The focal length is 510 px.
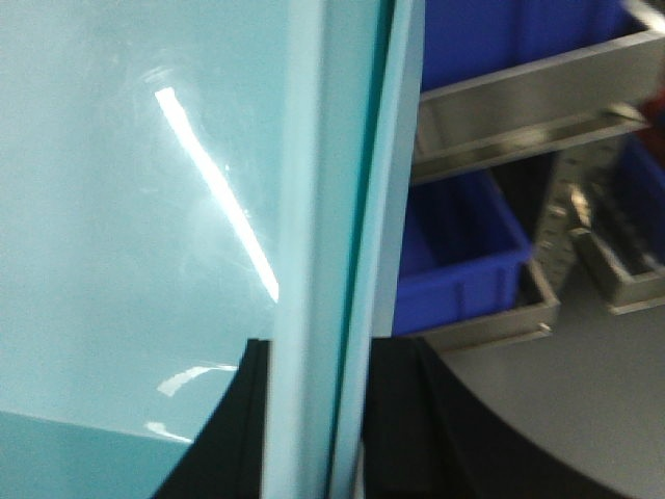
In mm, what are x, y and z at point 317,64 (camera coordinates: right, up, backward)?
(-2, 29, -89)

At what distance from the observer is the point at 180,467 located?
0.073 metres

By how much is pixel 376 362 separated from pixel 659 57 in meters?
0.458

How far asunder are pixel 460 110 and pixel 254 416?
0.397 meters

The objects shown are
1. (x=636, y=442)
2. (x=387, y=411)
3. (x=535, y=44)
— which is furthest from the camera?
(x=636, y=442)

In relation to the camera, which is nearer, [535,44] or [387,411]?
[387,411]

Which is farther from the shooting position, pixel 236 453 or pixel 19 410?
pixel 19 410

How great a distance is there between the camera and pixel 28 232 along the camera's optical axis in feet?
0.686

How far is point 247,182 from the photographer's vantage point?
184mm

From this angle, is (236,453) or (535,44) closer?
(236,453)

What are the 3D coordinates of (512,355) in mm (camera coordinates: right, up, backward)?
(383, -260, -1090)

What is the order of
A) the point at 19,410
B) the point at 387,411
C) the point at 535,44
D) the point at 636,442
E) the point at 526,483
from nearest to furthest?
the point at 526,483
the point at 387,411
the point at 19,410
the point at 535,44
the point at 636,442

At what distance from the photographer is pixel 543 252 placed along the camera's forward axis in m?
0.910

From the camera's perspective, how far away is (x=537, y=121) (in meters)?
0.496

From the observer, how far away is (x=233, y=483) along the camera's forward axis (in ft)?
0.226

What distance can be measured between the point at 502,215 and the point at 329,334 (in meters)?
0.765

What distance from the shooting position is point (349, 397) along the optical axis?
91 mm

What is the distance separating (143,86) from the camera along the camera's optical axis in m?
0.185

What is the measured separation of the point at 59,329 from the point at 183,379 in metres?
0.057

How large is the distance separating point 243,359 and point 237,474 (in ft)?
0.099

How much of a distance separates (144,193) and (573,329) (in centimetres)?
108.7

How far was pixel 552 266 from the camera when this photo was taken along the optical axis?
37.87 inches

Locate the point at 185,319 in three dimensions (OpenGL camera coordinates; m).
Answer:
(-0.056, -0.034, -0.197)
